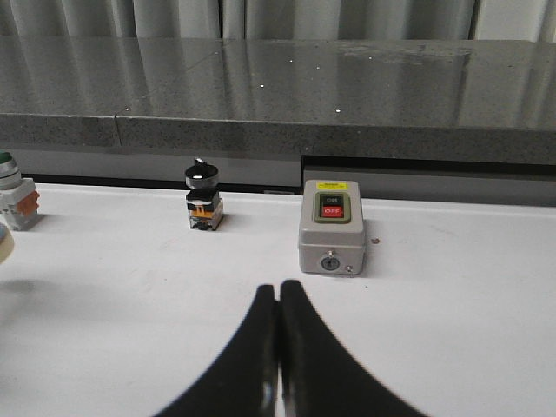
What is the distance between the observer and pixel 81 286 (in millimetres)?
393

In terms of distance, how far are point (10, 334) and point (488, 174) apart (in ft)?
1.652

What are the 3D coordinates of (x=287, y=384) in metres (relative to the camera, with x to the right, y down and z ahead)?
(0.001, 0.040, 0.092)

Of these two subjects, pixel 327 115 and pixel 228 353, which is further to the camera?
pixel 327 115

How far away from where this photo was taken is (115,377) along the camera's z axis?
0.306 m

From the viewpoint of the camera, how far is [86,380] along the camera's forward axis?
0.995 feet

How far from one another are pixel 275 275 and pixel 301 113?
0.704 feet

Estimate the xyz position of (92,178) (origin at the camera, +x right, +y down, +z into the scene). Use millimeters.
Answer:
(-254, -28, 576)

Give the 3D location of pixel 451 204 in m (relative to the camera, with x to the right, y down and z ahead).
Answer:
(0.204, 0.006, 0.512)

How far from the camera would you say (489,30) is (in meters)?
0.998

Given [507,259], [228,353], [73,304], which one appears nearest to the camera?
[228,353]

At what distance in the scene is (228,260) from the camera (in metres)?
0.425

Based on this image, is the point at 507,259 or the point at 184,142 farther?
the point at 184,142

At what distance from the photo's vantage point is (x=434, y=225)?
475 mm

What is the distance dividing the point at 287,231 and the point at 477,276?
0.633 ft

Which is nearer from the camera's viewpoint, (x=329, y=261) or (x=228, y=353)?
(x=228, y=353)

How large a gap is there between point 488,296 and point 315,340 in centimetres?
34.2

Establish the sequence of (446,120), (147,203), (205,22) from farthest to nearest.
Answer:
(205,22)
(147,203)
(446,120)

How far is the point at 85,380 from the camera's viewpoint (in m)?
0.304

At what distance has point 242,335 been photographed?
85 millimetres

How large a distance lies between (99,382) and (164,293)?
96 millimetres

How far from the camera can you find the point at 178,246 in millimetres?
446

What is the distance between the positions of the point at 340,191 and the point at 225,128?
0.161 m
